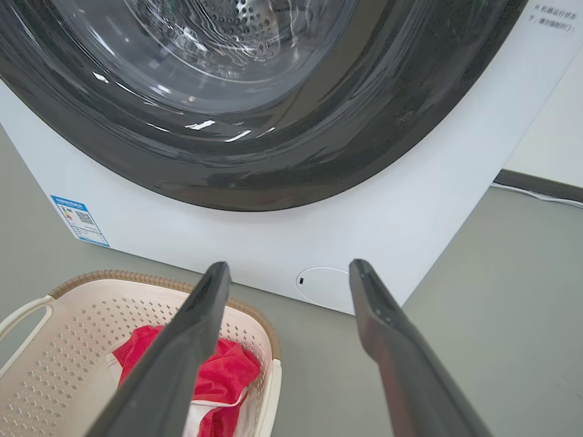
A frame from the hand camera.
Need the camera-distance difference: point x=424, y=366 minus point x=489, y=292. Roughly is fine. -49 cm
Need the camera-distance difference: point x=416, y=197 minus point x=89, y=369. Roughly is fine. -10 cm
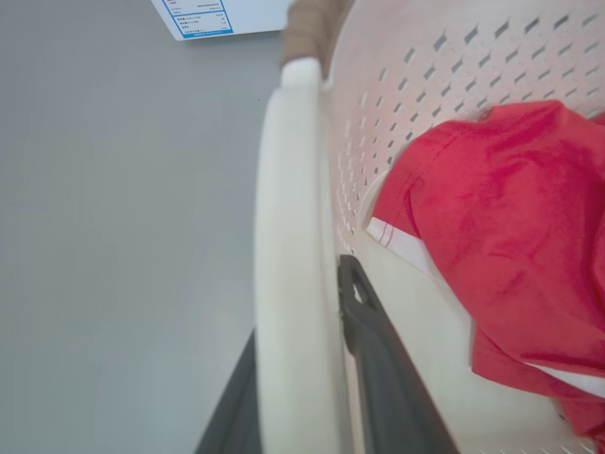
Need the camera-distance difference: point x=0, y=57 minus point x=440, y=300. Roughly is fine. 5 cm
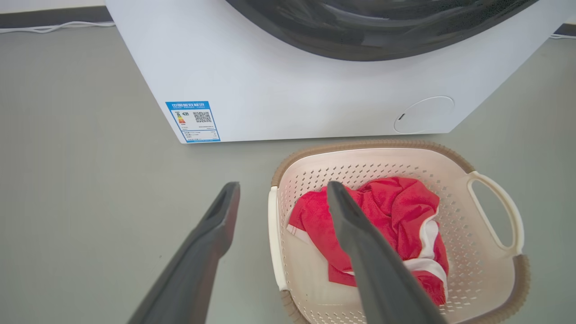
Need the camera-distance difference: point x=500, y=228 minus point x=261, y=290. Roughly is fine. 5 cm
